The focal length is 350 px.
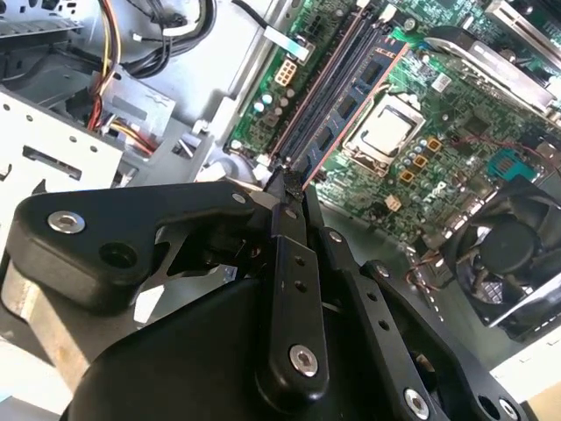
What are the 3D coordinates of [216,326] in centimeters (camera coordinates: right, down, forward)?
(-1.3, 2.4, 7.0)

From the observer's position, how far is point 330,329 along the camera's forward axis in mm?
84

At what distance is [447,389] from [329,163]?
0.26 m

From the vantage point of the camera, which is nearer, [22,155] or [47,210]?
[47,210]

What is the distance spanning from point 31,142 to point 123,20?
0.17 m

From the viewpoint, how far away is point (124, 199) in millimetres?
84

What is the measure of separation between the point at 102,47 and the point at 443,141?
0.31 metres

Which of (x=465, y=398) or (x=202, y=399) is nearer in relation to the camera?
(x=202, y=399)

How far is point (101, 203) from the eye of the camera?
7.9 centimetres

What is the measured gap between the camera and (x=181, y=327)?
0.215 ft

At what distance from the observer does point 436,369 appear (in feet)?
0.29

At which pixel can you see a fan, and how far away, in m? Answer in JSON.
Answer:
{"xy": [509, 255], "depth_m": 0.257}

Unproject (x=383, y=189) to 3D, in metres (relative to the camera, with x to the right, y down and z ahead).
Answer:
(0.104, -0.020, 0.347)

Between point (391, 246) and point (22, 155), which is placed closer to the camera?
point (22, 155)

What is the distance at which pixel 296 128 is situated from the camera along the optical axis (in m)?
0.30

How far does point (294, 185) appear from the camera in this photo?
15.1 centimetres

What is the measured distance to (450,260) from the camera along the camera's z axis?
0.30 metres

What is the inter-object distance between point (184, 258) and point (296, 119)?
22.1 centimetres
